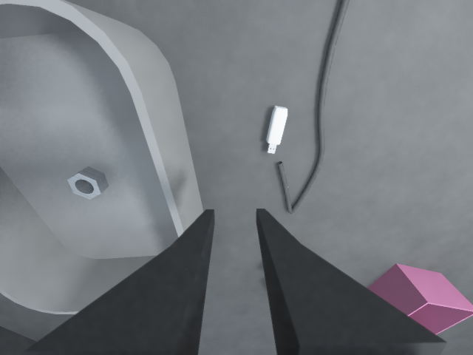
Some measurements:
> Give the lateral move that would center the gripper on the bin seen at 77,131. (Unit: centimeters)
17.1 cm to the left
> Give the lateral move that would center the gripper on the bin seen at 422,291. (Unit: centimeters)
29.5 cm to the right
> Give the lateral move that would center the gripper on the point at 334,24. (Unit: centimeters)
8.6 cm to the right
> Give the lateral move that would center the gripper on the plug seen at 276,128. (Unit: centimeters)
4.4 cm to the right
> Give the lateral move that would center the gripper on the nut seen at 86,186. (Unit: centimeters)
18.4 cm to the left
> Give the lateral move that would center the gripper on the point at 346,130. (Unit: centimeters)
12.6 cm to the right
